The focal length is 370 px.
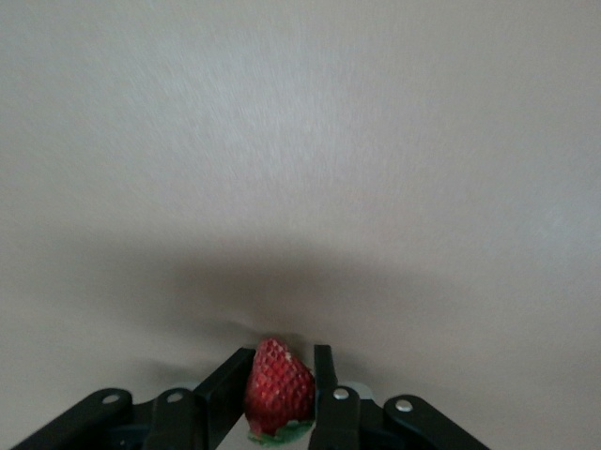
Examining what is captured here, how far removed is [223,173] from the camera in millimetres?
149

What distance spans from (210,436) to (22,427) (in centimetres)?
11.4

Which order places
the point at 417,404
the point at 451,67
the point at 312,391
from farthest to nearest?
1. the point at 451,67
2. the point at 312,391
3. the point at 417,404

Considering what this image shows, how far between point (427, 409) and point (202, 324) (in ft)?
0.30

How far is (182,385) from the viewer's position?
6.07 inches

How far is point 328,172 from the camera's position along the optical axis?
0.15 m

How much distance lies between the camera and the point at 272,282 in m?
0.15

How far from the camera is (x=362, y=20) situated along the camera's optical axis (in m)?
0.15

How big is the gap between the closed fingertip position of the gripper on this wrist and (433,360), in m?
0.07

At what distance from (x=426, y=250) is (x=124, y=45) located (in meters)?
0.15

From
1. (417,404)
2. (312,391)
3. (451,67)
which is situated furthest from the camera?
(451,67)

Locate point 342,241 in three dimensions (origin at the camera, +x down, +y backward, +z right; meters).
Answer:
(0.005, -0.157, 0.017)

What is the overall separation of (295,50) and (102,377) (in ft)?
0.52

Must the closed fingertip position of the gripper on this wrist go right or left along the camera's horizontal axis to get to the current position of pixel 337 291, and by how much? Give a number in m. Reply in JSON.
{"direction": "right", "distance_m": 0.025}

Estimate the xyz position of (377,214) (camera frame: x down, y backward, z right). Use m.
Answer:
(-0.006, -0.158, 0.032)

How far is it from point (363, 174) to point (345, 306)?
0.189ft

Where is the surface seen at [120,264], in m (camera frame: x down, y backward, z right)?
(0.015, -0.148, -0.074)

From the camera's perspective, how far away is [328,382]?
0.13 meters

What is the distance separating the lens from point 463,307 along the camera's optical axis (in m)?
0.17

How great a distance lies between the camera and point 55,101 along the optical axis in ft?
0.46

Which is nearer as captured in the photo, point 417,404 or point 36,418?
point 417,404

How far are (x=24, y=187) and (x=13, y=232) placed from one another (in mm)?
18

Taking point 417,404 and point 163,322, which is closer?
point 417,404

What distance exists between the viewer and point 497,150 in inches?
6.33

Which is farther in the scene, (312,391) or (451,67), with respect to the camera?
(451,67)

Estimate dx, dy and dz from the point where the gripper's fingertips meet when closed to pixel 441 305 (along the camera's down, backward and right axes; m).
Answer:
(-0.028, 0.000, 0.073)

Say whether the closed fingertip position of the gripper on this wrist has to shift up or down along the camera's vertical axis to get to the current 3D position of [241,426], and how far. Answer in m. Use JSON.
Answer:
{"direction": "down", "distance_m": 0.024}
